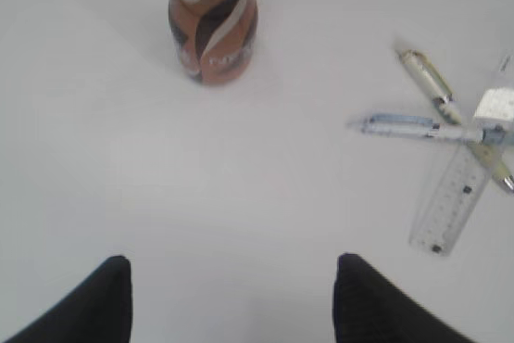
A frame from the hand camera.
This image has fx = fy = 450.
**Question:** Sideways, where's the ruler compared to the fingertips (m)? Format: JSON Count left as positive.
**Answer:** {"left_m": -0.176}

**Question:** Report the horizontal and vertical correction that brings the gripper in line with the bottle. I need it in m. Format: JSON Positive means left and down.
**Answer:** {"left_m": 0.010, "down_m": -0.067}

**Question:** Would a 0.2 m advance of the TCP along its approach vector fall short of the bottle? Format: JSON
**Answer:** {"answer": false}

